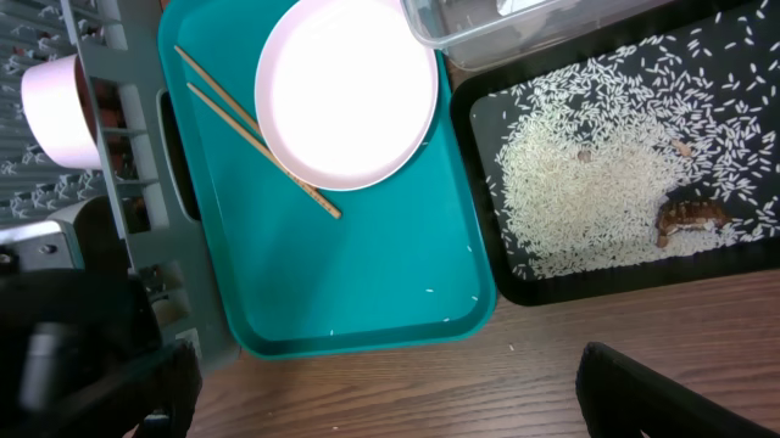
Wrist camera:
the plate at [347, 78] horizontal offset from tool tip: Left: 3.9 cm
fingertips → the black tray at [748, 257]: 31.6 cm
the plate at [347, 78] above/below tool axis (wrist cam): Up: 3.5 cm
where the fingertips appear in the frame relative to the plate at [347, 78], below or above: Below
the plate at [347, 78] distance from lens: 37.7 cm
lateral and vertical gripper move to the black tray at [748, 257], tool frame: Right: 25.6 cm and down: 7.0 cm
